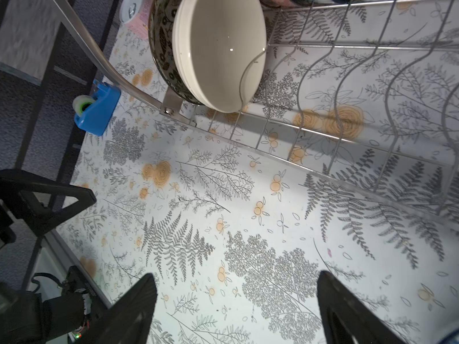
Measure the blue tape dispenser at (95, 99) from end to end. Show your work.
Real size ≈ 11.5 cm
Edges: (82, 129), (104, 82)
Size in the image = √((104 - 82)² + (129 - 82)²) = 52 px
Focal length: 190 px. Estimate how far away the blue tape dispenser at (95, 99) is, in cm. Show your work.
Depth = focal length × real size / size in the image = 190 × 11.5 / 52 = 42.0 cm
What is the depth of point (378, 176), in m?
0.19
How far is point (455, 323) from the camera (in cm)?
14.9
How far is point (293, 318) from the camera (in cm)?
20.5
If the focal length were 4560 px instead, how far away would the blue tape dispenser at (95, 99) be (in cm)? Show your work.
Depth = focal length × real size / size in the image = 4560 × 11.5 / 52 = 1008.5 cm
